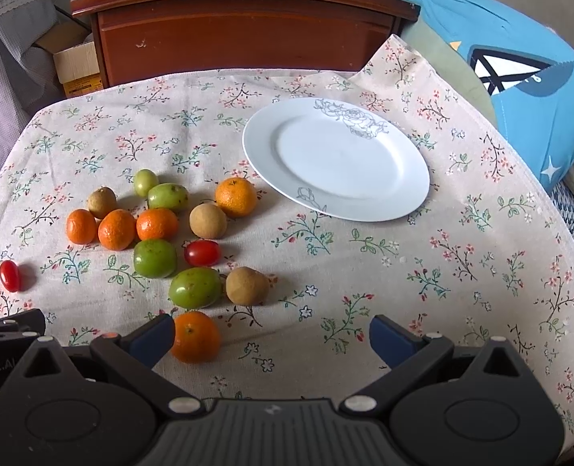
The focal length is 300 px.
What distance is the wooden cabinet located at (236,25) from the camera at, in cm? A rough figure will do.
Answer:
34 cm
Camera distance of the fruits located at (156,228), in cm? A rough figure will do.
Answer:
20 cm
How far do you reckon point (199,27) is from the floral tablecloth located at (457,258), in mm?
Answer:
419 mm
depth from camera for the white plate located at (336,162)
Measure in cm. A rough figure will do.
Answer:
30 cm
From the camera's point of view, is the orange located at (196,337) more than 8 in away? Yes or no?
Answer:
no
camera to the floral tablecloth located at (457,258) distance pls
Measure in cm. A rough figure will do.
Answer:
25 cm
